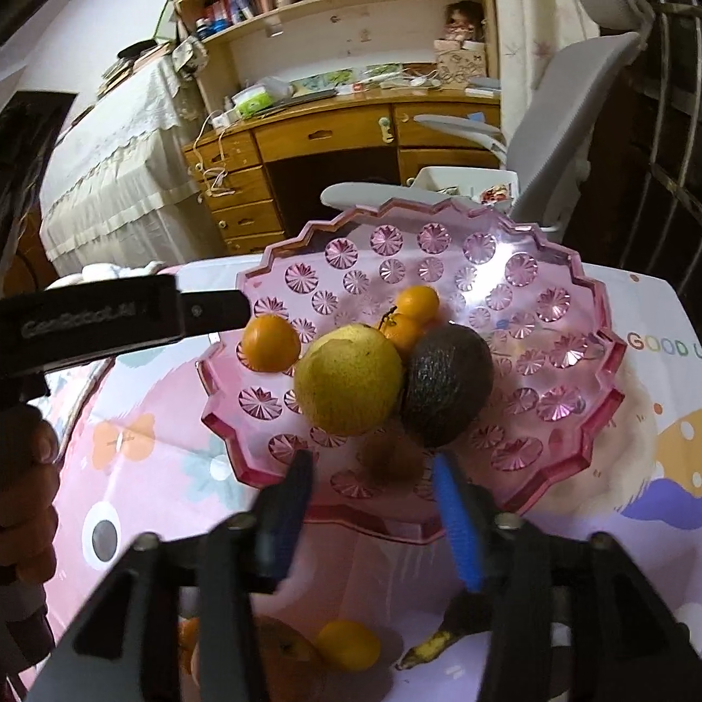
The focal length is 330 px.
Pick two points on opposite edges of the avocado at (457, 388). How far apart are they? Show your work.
Actual size ≈ 5.1 cm
Endpoints: (405, 379), (490, 395)
Size in the image = sqrt((490 - 405)^2 + (395 - 379)^2) = 86 px
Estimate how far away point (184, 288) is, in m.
0.374
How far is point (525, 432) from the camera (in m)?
0.168
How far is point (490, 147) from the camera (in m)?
0.677
